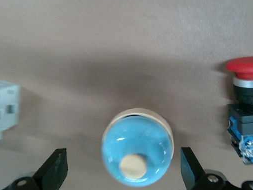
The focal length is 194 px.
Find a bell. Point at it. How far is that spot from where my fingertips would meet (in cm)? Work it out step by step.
Where the fingertips would meet: at (123, 151), depth ≈ 16.4 cm
Bell: at (138, 153), depth ≈ 14.3 cm
Forward = object depth - fingertip depth = 14.3 - 16.4 = -2.1 cm
Right of the fingertips ≈ 1.2 cm
Down from the fingertips ≈ -0.7 cm
Straight-line distance = sqrt(forward^2 + right^2 + down^2) = sqrt((-2.1)^2 + 1.2^2 + (-0.7)^2) = 2.5 cm
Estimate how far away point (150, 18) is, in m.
0.162
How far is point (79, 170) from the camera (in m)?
0.197
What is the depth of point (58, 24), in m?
0.173
